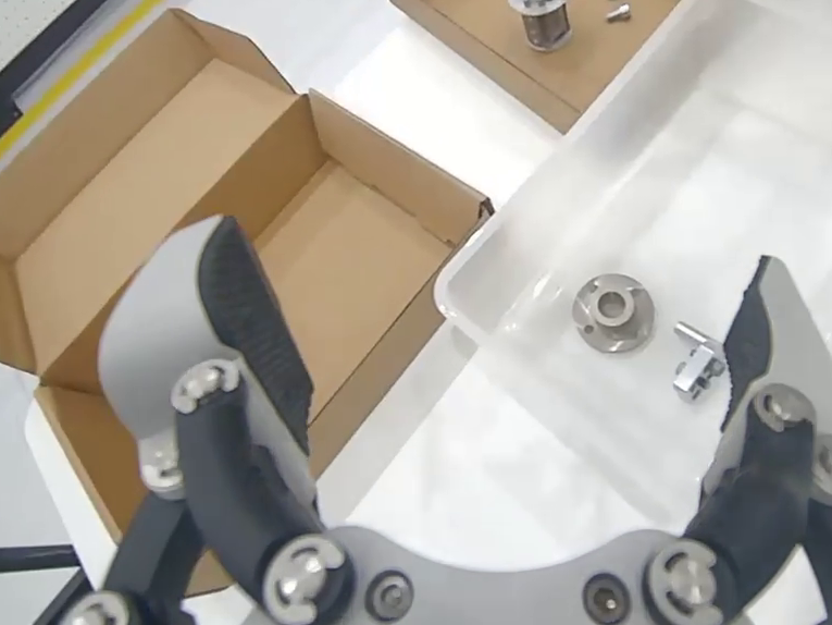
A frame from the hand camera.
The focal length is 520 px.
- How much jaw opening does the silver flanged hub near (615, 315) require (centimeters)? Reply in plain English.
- The silver flanged hub near (615, 315) is approximately 5.5 centimeters in width.
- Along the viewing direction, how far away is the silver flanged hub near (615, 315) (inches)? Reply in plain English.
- Relative to the camera, the silver flanged hub near (615, 315) sits at a depth of 14.1 inches.
